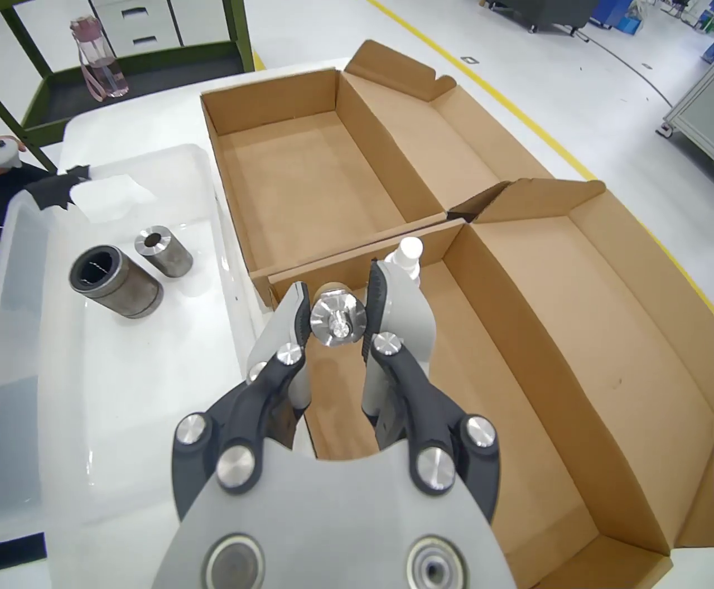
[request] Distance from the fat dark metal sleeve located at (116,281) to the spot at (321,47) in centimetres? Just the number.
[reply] 226.7
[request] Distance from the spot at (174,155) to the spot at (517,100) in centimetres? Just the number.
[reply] 218.6
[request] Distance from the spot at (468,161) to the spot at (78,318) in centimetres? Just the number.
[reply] 55.4
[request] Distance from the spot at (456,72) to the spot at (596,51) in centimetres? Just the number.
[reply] 196.1
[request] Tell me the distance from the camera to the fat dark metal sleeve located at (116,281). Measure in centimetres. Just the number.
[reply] 23.5
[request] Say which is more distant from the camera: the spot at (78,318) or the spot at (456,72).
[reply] spot at (456,72)
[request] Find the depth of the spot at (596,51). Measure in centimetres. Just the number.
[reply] 230.6
